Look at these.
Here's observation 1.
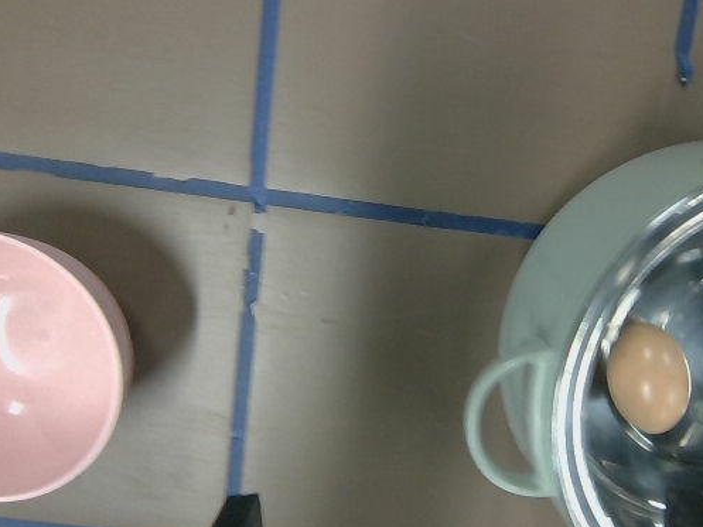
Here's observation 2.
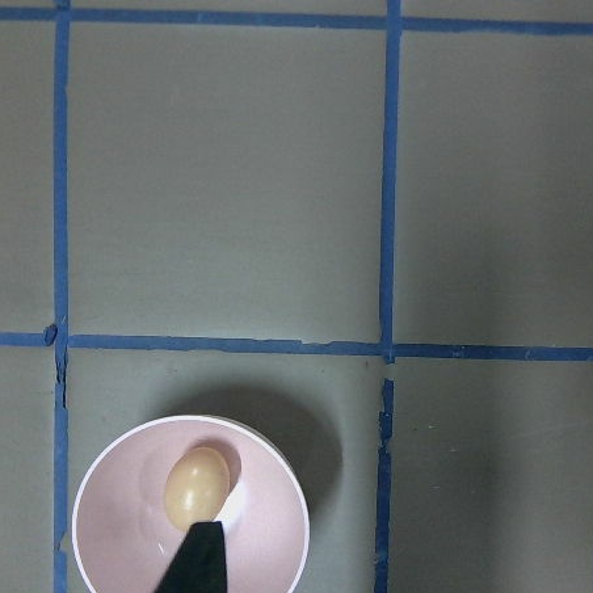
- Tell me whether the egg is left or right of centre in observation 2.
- Left
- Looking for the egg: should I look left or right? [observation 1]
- Right
